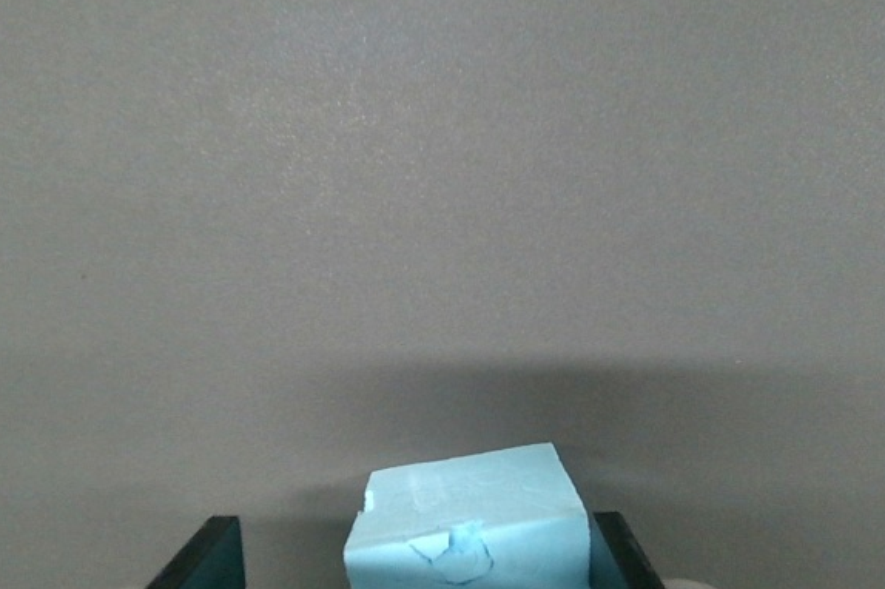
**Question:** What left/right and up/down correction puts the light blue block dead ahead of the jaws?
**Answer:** 0.013 m to the right, then 0.010 m up.

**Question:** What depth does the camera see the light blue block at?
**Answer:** 0.145 m.

